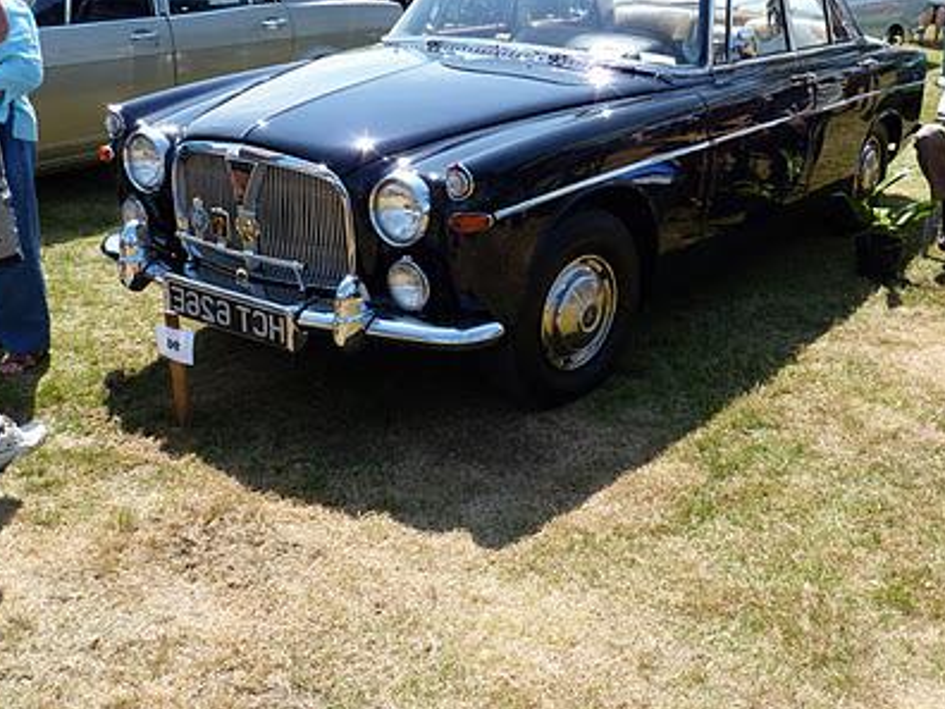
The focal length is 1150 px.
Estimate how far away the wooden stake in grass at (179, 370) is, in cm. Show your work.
Opposite edges: (172, 315), (183, 426)
Actual size ≈ 38.4 cm
Apparent size = √((183 − 172)² + (426 − 315)²) = 112 px
Depth = focal length × actual size / apparent size = 1150 × 38.4 / 112 = 394.3 cm
